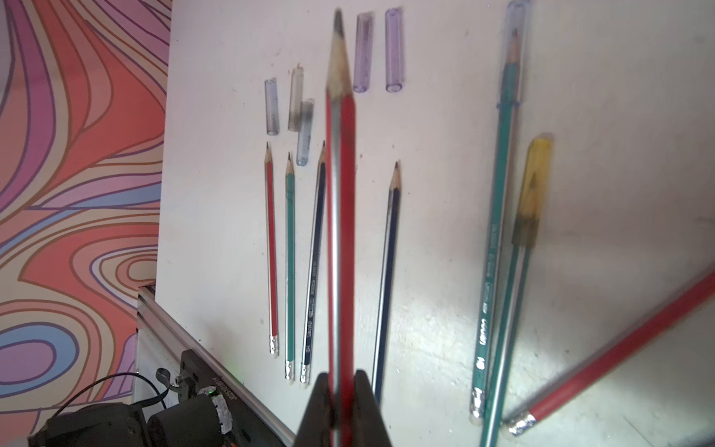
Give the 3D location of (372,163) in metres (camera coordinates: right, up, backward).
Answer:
(0.010, 0.040, -0.201)

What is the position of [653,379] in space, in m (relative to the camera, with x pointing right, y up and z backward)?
(0.120, -0.059, -0.118)

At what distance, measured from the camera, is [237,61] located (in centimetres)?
31.2

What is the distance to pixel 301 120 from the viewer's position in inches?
9.65

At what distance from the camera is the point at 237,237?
300mm

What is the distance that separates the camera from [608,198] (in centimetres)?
12.8

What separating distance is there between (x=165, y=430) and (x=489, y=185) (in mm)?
332

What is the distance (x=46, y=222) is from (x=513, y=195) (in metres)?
0.587

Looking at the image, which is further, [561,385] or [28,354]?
[28,354]

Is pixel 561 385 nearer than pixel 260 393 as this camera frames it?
Yes

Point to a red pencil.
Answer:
(343,203)

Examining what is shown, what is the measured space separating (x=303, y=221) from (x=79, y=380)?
0.528m

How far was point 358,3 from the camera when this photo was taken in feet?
0.701

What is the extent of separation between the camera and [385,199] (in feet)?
0.635

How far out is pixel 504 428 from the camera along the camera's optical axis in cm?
14.7

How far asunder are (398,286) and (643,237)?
0.384ft

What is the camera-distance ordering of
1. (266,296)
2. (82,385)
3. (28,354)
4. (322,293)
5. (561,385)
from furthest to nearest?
1. (82,385)
2. (28,354)
3. (266,296)
4. (322,293)
5. (561,385)

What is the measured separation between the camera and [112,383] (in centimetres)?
47.8
